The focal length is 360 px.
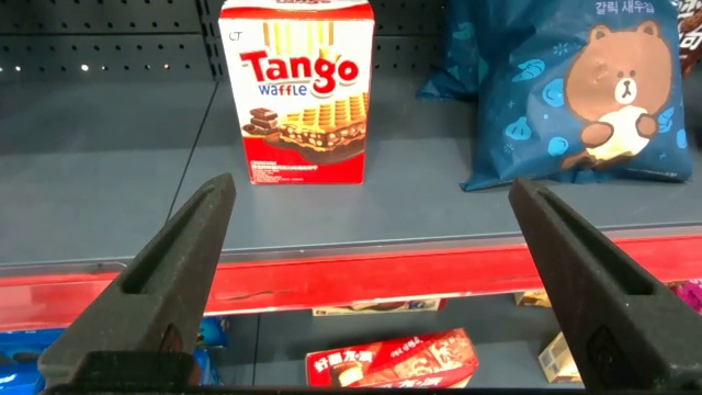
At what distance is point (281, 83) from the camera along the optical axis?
251 millimetres

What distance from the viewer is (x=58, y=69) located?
1.425ft

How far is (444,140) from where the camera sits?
0.372 m

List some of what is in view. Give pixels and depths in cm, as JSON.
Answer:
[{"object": "white-and-red waffle box", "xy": [296, 93], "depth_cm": 25.7}]

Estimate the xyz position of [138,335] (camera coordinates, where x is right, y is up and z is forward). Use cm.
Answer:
(-3.9, -2.5, 6.5)

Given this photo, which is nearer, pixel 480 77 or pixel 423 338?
pixel 480 77

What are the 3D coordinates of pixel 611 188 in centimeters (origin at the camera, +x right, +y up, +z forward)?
(23.5, 0.8, 32.0)

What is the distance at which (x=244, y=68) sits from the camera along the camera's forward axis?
0.791 ft

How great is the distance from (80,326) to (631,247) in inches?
13.71

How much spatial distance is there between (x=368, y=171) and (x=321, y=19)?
144 millimetres

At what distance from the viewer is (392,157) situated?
1.146 feet

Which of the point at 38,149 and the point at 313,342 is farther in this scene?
the point at 313,342

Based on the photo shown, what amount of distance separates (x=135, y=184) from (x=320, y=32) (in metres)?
0.211

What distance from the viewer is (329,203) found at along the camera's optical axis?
0.298 m

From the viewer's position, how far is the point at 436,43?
0.463 metres

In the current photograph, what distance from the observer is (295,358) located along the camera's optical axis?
638 millimetres

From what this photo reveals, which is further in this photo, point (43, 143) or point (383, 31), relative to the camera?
point (383, 31)

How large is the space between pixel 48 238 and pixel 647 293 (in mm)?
348
